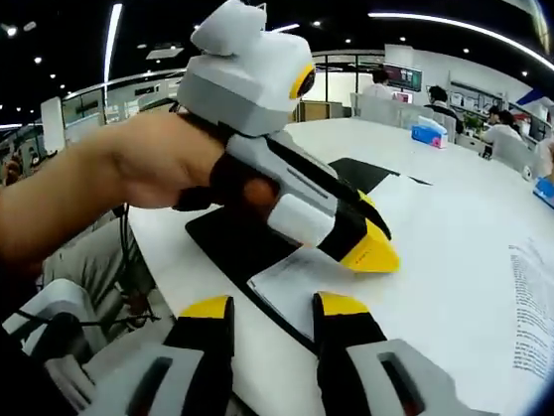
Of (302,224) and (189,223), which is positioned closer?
(302,224)

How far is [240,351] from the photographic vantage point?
3.65 inches

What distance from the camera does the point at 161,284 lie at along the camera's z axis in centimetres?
13.2

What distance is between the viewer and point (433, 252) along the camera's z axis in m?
0.14

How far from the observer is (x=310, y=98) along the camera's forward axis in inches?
213.22

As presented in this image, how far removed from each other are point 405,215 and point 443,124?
82.51 inches

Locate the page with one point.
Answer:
[539,300]

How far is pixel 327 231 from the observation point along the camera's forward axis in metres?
0.10

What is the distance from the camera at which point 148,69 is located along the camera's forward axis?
3913 mm

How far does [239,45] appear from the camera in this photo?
8.1 cm

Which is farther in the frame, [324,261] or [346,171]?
[346,171]

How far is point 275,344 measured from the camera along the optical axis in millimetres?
98

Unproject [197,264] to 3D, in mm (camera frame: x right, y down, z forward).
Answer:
(-63, 45, 152)

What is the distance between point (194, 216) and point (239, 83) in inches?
6.32

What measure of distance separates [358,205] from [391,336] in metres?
0.10

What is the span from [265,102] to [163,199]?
0.08 meters

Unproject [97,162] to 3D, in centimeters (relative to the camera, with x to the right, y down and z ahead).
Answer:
(-10.9, -2.8, 9.0)

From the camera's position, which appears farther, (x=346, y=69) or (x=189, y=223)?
(x=346, y=69)
